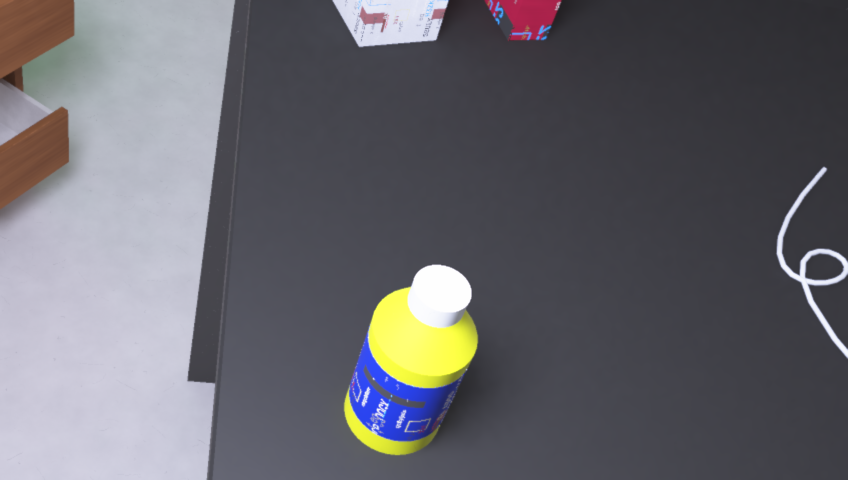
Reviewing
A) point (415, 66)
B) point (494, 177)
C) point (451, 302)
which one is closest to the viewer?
point (451, 302)

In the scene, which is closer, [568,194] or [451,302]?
[451,302]

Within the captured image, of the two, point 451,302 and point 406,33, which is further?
point 406,33

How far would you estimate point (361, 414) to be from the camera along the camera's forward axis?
1.857 feet

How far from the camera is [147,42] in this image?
2.003m

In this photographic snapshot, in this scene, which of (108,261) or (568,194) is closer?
(568,194)

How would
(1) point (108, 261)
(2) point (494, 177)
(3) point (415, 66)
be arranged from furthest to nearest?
1. (1) point (108, 261)
2. (3) point (415, 66)
3. (2) point (494, 177)

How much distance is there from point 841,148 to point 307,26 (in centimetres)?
47.3

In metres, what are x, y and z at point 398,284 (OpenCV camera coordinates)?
(-0.017, 0.029, 0.663)

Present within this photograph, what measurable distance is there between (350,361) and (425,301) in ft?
0.413

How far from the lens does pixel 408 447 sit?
57.5 cm

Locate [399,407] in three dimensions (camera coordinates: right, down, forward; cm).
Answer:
(-1.3, 9.0, 54.3)

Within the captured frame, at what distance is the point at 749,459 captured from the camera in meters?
0.638

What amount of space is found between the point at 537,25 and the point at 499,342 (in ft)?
1.101

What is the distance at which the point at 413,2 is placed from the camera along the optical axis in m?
0.805

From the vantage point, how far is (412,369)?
1.702 feet

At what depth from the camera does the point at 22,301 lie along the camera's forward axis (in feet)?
5.072

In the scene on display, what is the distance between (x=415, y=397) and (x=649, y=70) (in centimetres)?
47.5

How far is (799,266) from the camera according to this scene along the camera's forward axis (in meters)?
0.771

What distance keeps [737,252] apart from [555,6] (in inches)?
10.25

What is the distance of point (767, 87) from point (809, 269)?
0.729 ft

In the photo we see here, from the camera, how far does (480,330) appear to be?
0.654 meters

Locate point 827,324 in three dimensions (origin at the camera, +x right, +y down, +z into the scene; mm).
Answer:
(290, 61, 730)
